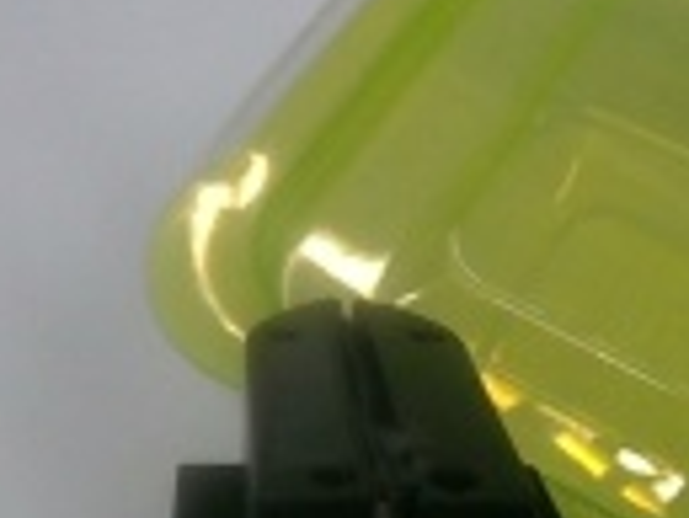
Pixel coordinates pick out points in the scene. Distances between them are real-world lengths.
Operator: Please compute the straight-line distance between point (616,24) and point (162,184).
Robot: Around 8.4 centimetres.
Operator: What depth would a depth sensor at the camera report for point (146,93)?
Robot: Around 20.9 centimetres.
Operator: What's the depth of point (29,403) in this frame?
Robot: Around 17.3 centimetres.
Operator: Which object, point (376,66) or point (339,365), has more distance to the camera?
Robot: Point (376,66).
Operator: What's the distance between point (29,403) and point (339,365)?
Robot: Around 8.8 centimetres.
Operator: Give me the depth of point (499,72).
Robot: Around 20.4 centimetres.
